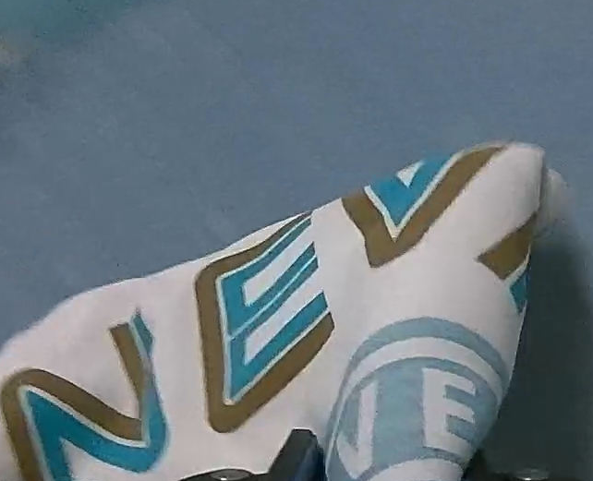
The distance from the camera to the surface at (263, 74) minus the distance to the surface at (562, 305) comes out to 38.3 cm.
The distance between the lens and the surface at (193, 244) is 43.5 cm.
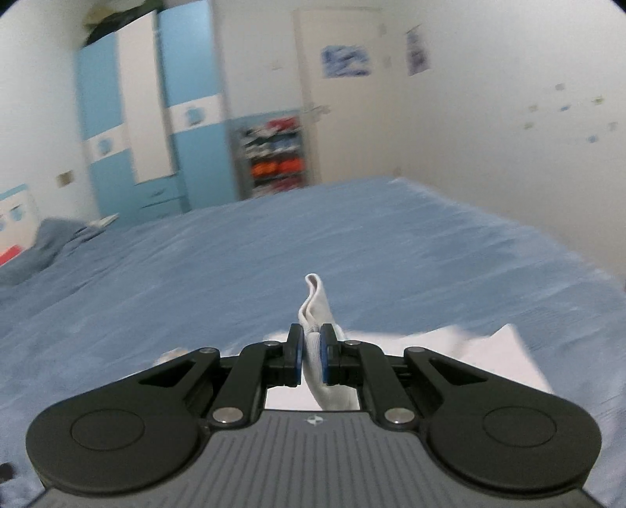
The distance from the camera to the surface at (261, 202) minus the distance to the surface at (83, 333) comes out to 56.9 cm.
The distance between the lens and the surface at (130, 210) is 182.7 cm.
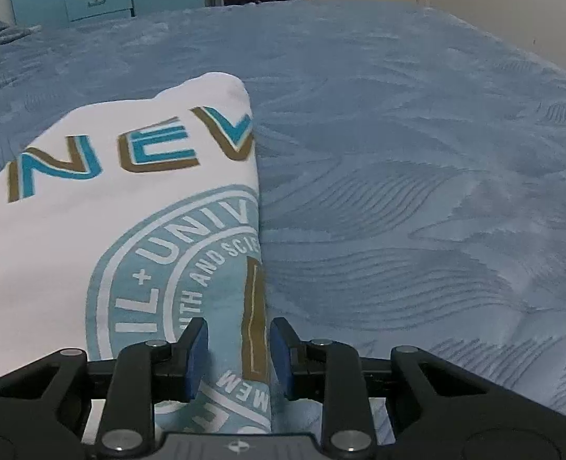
The distance between the lens and the surface at (524, 94) is 46.0 cm.
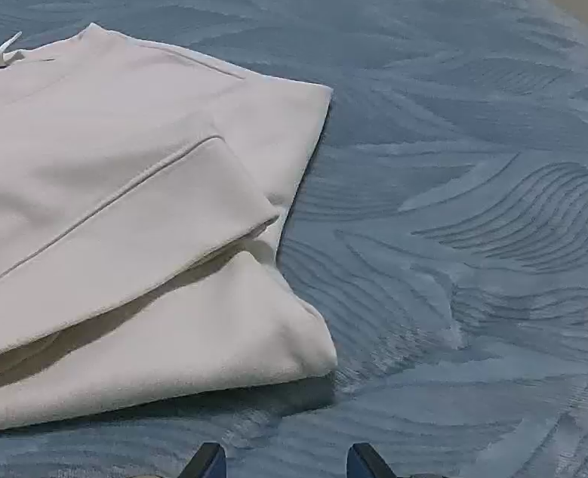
The distance between the lens and the surface at (402, 117) is 37.3 cm.
